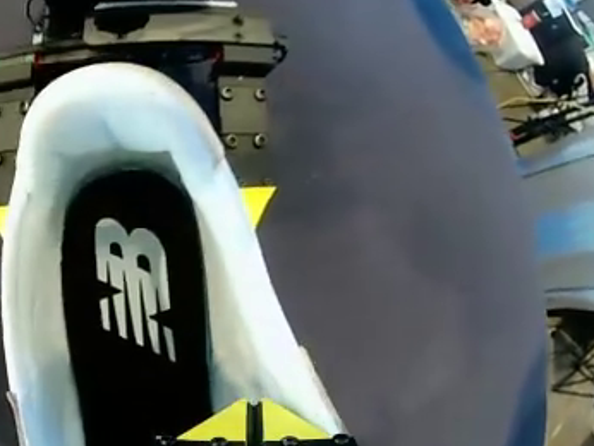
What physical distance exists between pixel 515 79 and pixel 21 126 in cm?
248.0

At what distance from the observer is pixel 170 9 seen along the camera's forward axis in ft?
0.38

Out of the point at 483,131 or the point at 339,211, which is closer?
the point at 339,211

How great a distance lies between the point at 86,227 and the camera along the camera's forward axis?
4.97 inches

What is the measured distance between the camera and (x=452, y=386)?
0.23 metres

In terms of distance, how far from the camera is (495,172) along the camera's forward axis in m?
0.30

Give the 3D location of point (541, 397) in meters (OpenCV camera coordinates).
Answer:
(0.266, 0.171, 0.286)

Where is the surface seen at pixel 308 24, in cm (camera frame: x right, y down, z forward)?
(1.2, -15.1, 24.7)

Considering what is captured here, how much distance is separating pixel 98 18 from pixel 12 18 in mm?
144

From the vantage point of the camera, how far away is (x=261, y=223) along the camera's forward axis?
0.20 metres

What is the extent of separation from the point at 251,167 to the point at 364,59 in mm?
175

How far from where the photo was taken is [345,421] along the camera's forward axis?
196mm

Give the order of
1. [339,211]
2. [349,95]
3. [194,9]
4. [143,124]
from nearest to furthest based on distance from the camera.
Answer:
[143,124] → [194,9] → [339,211] → [349,95]

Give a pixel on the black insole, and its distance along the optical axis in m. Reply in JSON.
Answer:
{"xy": [131, 307], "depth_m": 0.130}

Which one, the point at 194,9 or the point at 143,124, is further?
the point at 194,9

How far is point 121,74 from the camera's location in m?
0.07

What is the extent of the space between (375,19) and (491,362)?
0.31 m

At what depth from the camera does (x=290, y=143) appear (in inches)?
8.57
